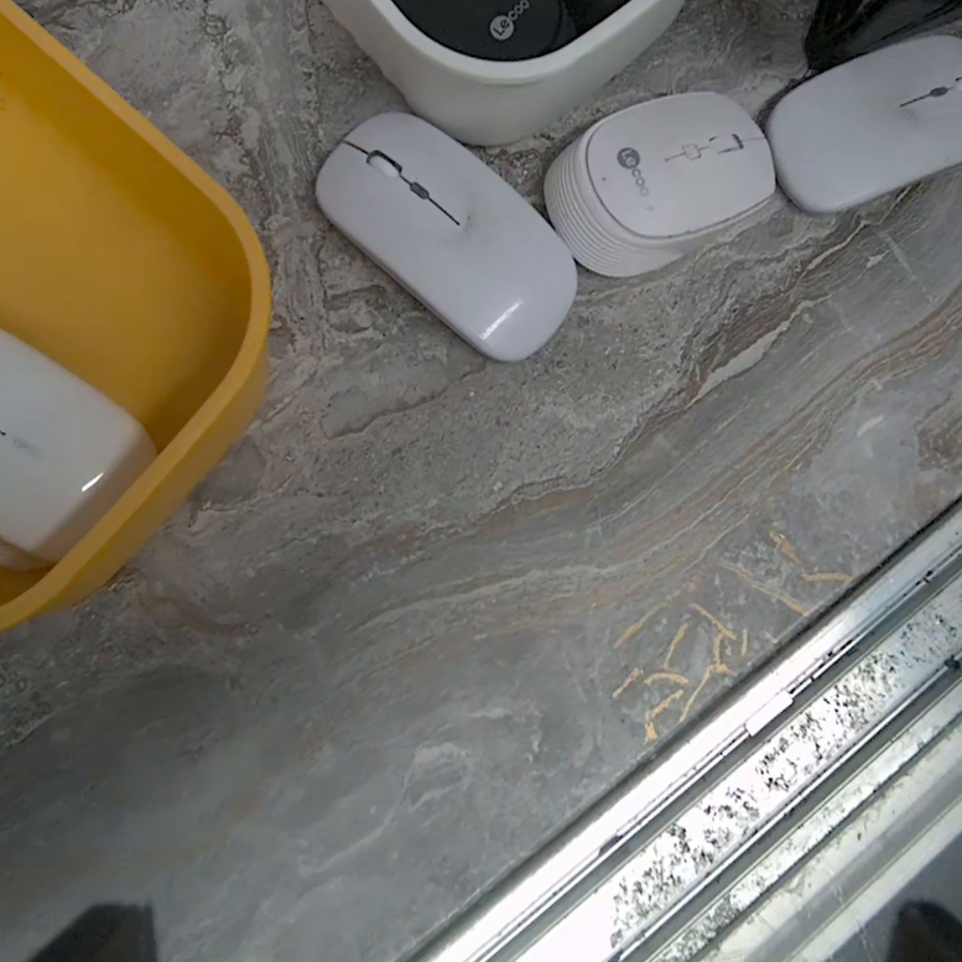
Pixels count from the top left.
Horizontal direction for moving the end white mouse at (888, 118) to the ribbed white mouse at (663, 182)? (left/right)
left
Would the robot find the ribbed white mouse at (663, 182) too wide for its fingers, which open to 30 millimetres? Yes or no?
yes
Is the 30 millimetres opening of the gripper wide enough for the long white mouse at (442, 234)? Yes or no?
no
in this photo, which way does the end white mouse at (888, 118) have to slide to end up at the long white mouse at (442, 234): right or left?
left
